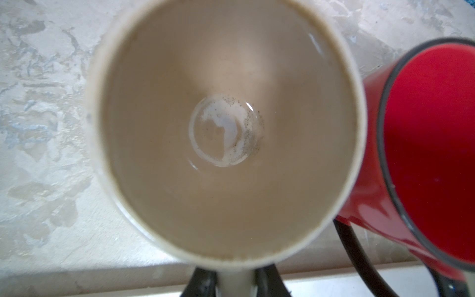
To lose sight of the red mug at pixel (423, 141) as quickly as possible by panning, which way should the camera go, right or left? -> Left.
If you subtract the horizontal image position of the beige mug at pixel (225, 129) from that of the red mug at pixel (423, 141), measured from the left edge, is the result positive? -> Yes.
